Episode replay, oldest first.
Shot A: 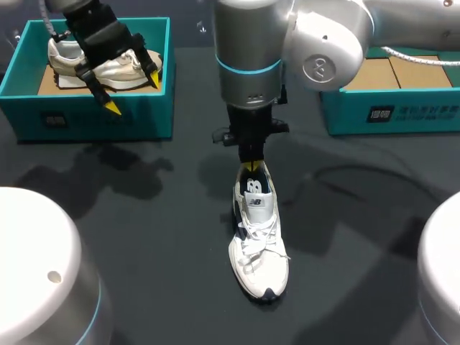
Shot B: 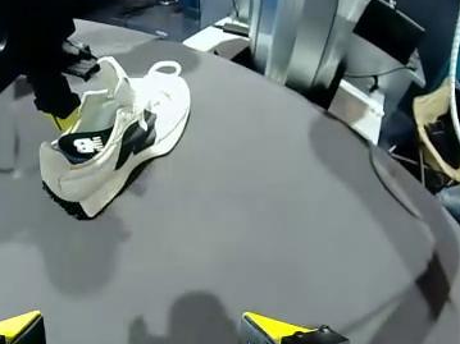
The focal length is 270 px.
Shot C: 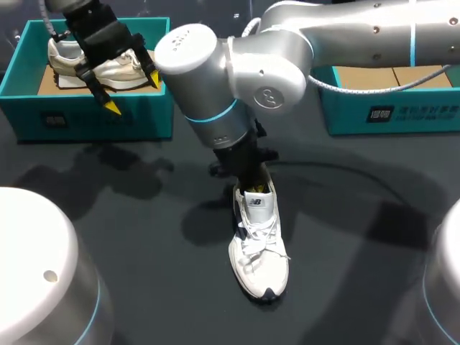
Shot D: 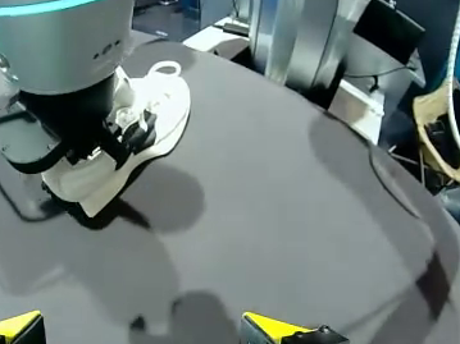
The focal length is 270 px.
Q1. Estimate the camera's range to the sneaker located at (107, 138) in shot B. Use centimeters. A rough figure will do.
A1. roughly 34 cm

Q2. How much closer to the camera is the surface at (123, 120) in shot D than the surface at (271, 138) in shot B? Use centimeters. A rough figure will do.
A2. 15 cm

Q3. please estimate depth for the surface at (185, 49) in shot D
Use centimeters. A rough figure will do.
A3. roughly 61 cm

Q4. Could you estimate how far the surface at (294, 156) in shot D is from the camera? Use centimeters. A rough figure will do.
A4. roughly 46 cm

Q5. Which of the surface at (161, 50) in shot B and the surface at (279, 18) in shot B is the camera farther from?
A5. the surface at (279, 18) in shot B

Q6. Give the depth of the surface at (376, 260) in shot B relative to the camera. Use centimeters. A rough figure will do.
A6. roughly 38 cm

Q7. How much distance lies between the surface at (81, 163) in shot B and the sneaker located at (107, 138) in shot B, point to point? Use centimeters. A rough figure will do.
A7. roughly 6 cm

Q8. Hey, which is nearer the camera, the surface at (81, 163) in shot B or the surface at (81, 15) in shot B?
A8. the surface at (81, 163) in shot B

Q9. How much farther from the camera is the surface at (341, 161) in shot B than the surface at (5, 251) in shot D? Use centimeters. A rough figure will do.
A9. 19 cm

